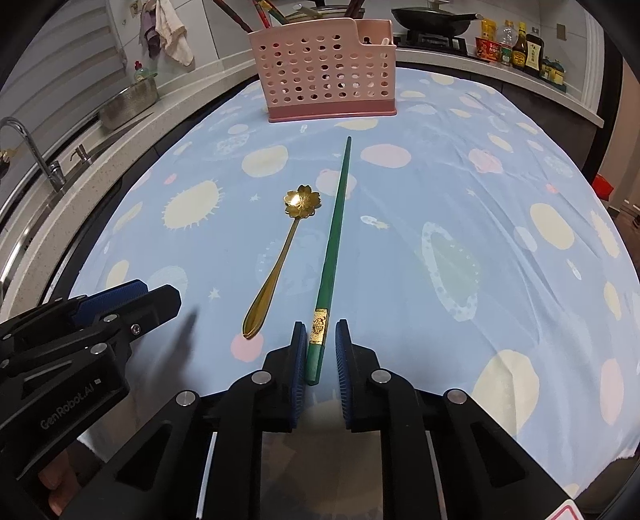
The z-distance from the camera to the gold spoon at pixel 280,256 is 6.3 inches.
The z-distance from the camera to the blue spotted cloth at pixel 460,192 is 6.9 inches.
The z-distance from the camera to the pink basket at pixel 324,72 is 9.4 inches.
The z-distance from the camera to pixel 428,131 is 9.3 inches.
The z-distance from the camera to pixel 449,193 is 6.9 inches.
The z-distance from the camera to the green chopstick at pixel 334,240 is 6.3 inches.
